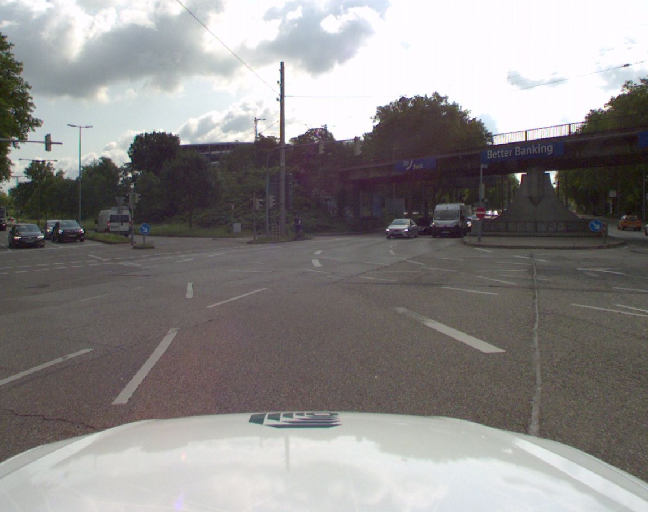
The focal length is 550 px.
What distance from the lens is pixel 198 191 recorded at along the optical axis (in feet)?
180

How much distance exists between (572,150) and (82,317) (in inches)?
1379

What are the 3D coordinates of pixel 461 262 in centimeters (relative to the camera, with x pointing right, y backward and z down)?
(534, -2230, 19)

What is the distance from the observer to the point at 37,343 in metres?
7.76

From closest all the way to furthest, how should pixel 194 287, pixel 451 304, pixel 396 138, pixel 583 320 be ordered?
pixel 583 320 < pixel 451 304 < pixel 194 287 < pixel 396 138

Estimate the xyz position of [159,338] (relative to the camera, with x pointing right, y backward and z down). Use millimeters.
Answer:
(-2366, -7731, 1143)

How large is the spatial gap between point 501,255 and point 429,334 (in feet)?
66.7

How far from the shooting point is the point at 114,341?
7.73 meters

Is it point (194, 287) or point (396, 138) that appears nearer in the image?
point (194, 287)

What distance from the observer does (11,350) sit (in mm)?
7481

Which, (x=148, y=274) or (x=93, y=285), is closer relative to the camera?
(x=93, y=285)

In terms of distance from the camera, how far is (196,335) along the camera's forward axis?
8.05m

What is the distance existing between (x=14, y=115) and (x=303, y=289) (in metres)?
28.6

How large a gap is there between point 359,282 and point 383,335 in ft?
24.6

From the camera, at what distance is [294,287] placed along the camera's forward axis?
46.6 feet

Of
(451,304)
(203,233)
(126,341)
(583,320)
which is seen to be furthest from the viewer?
(203,233)

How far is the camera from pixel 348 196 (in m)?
56.7

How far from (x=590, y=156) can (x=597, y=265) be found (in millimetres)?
19134

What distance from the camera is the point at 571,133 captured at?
35.9 meters

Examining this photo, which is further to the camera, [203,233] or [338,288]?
[203,233]

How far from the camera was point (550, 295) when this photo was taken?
38.1 ft

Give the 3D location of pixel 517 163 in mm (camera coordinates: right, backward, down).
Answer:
(13514, -39435, -6596)

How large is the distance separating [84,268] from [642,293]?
21.4 meters
